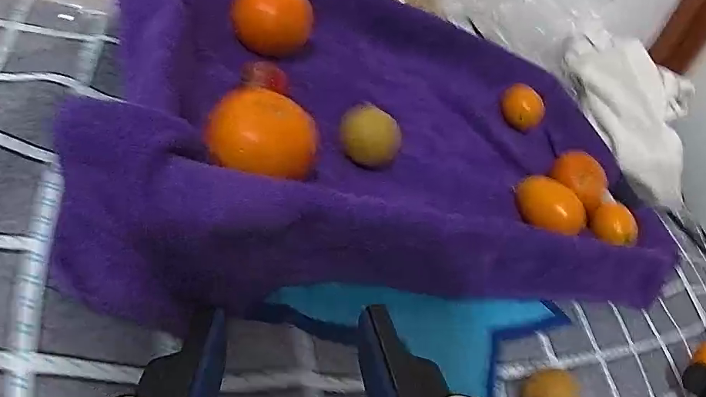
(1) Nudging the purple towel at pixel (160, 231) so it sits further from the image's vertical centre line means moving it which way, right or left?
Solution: left
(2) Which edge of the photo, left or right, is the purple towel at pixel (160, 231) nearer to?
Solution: left
